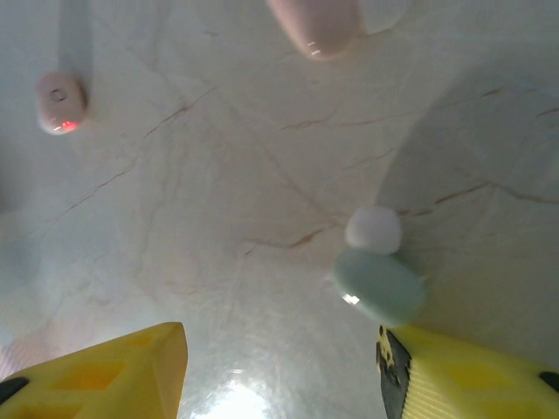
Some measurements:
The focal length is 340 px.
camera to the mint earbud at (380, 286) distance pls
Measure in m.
Maybe 0.075 m.
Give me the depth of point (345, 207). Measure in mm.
Looks like 86 mm.
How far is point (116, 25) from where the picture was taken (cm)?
Roughly 10.9 cm.
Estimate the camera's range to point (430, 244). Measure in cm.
Approximately 7.8 cm.
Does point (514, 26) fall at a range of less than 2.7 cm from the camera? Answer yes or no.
no
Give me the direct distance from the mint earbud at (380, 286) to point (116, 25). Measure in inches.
Best guess: 4.4 in.
